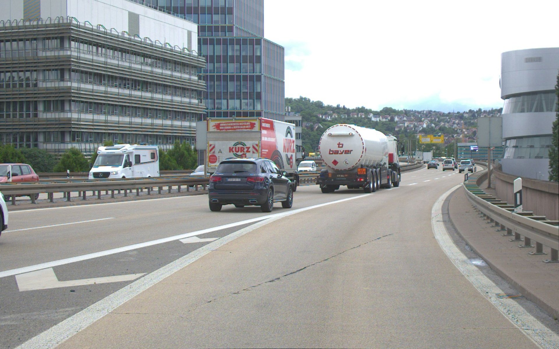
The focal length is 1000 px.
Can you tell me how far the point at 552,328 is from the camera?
9.77 meters

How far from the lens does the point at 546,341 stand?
9028 millimetres

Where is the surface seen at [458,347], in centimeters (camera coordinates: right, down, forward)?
(156, 151, 860)

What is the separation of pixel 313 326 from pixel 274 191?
20.0 metres

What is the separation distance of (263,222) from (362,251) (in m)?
7.49

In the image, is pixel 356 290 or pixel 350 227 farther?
pixel 350 227

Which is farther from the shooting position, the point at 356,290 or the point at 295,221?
the point at 295,221

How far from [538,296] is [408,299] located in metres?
1.49

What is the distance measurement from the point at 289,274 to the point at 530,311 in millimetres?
4031

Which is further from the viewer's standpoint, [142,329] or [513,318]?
[513,318]

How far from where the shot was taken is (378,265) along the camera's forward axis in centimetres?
1528

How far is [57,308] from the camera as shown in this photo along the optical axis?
10.4 m

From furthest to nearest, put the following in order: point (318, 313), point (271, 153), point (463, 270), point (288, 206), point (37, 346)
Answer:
point (271, 153), point (288, 206), point (463, 270), point (318, 313), point (37, 346)

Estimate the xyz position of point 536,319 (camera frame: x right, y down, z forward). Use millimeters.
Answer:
(2683, 1530, 10352)

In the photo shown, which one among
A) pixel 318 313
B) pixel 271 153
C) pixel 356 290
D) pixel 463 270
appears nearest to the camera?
pixel 318 313

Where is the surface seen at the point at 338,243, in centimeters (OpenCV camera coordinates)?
(116, 138, 1901)

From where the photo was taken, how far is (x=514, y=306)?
11156mm

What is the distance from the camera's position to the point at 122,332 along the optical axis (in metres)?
9.04

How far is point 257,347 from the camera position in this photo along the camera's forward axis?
8.45m

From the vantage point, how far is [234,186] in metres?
28.5

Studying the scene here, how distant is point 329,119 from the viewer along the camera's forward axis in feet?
158

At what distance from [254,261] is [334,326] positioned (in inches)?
233

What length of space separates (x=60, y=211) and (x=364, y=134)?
22.3 metres
